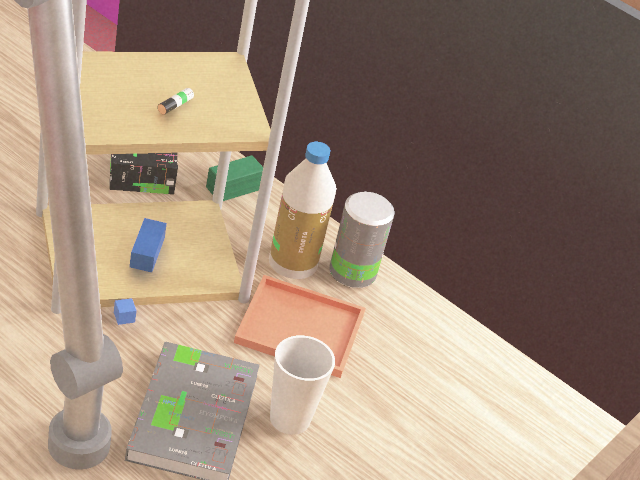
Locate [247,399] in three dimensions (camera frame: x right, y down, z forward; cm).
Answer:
(-8.7, 19.1, 164.1)

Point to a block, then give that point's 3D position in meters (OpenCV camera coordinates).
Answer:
[125, 311], at (-0.243, 0.089, 1.713)

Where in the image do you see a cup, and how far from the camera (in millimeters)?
[295, 391], 1579 millimeters

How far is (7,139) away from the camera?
195.3 cm

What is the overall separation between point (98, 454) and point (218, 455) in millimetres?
136

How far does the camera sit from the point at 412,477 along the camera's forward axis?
5.334ft

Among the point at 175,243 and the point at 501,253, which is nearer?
the point at 175,243

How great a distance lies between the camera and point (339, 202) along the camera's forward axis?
235.4 centimetres

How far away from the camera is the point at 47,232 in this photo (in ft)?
5.92

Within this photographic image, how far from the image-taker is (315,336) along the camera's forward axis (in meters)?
1.77

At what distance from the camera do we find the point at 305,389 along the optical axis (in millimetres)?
1575

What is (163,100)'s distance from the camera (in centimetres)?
164.5

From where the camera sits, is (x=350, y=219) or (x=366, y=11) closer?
(x=350, y=219)

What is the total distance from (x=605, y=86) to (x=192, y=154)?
0.60 meters

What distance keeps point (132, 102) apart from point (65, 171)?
1.012 ft

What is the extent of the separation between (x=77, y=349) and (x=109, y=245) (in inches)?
14.89

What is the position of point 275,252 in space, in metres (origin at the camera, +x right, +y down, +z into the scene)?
(-0.059, 0.017, 1.833)

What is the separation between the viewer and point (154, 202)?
188.7 centimetres

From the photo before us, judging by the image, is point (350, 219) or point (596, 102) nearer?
point (350, 219)
